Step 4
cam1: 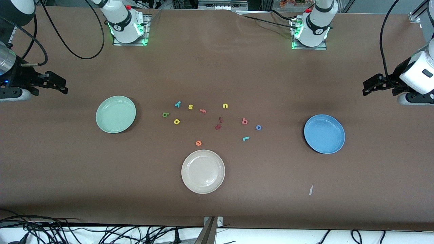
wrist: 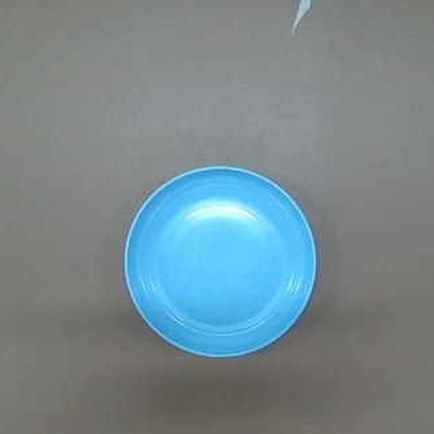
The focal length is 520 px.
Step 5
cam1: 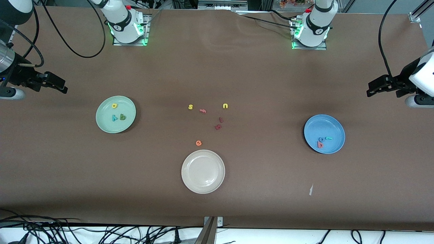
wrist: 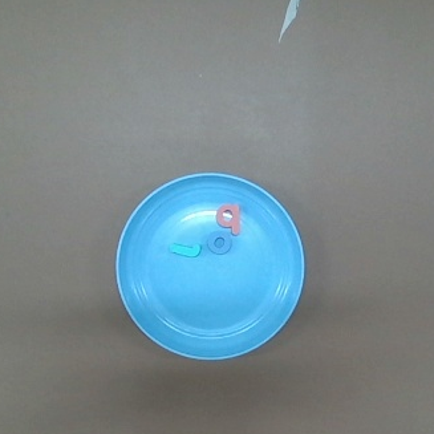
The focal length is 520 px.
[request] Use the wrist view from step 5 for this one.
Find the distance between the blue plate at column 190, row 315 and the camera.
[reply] 56.6cm
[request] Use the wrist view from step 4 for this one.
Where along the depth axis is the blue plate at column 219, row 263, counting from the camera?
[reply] 54.9cm
